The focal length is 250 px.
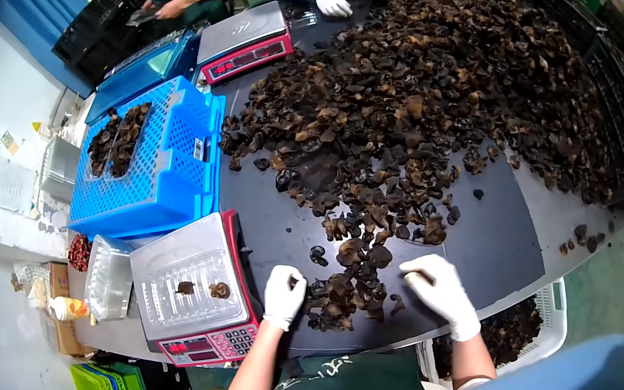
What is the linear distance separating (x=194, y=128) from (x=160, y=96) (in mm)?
140

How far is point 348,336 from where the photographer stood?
17.67 inches

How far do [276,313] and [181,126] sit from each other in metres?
0.491

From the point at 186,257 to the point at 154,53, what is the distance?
0.723 meters

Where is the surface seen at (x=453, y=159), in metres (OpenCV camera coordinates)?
(0.324, -0.085, 0.507)

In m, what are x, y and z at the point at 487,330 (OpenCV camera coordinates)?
(0.624, 0.479, 0.634)

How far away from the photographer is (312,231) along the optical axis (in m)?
0.533

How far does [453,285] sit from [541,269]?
13.37 inches

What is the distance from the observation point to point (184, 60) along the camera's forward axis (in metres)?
0.673

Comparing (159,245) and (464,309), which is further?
(159,245)

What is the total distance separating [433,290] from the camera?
32.6cm

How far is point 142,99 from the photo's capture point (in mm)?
575

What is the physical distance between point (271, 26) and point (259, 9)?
13.6 cm

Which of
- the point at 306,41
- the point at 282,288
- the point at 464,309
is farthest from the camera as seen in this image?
the point at 306,41

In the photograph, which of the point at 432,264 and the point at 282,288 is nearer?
the point at 432,264

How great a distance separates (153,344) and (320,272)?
1.750 feet

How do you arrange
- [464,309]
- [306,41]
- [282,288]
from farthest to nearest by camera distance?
[306,41]
[282,288]
[464,309]

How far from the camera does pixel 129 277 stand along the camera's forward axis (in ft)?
1.826

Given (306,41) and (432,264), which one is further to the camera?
(306,41)

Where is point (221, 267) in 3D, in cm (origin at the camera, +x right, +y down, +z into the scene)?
(-16.9, 13.3, 43.1)

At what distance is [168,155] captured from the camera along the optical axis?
0.474 meters

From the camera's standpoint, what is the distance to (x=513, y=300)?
0.382 meters

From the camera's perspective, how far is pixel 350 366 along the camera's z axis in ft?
0.964
